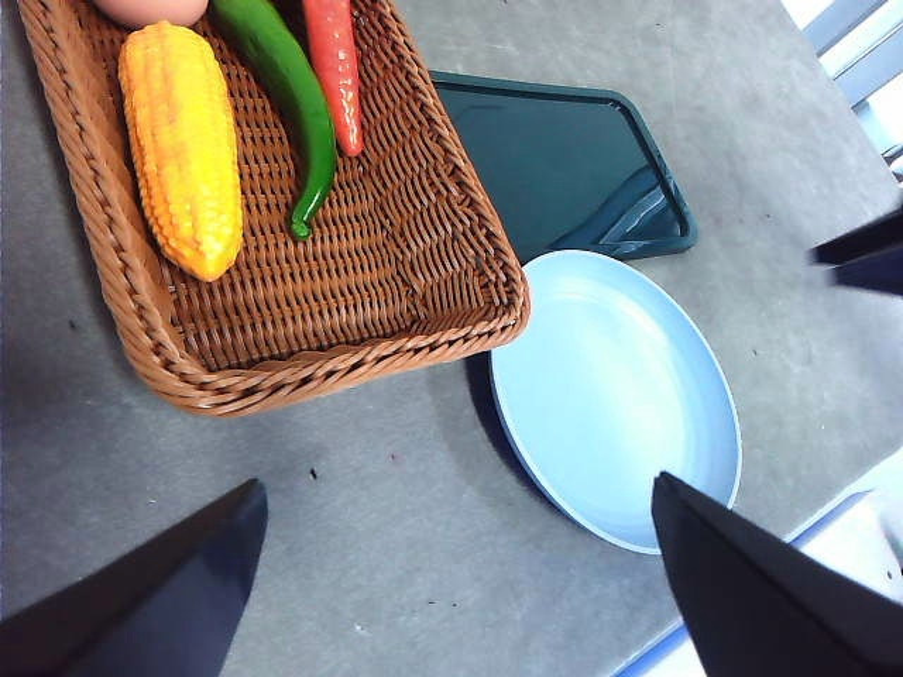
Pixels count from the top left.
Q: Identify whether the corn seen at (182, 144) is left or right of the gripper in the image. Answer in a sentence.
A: Relative to the gripper, the corn seen at (182, 144) is on the left.
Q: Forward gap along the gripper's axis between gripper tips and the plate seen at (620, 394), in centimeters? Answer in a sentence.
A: For the fingertips to be even with the plate seen at (620, 394), the arm must advance 28.9 centimeters.
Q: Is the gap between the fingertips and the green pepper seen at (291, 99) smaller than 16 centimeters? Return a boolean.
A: false
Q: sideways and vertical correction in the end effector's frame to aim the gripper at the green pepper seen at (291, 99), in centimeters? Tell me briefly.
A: The gripper should go 9.6 centimeters left and 7.1 centimeters up.
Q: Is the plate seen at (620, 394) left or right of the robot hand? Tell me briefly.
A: The plate seen at (620, 394) lies to the gripper's right.
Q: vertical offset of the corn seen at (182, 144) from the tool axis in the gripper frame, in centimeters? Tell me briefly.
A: Go 5.2 centimeters up.
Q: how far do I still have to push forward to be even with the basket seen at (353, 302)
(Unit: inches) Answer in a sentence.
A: Along where the gripper points, the separation between its tips and the basket seen at (353, 302) is 9.0 inches.
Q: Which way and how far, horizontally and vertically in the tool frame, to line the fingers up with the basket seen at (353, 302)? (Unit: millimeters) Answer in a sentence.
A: It's 60 millimeters left and 33 millimeters down in the gripper's frame.
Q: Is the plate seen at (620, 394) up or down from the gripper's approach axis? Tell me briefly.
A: Shift down.
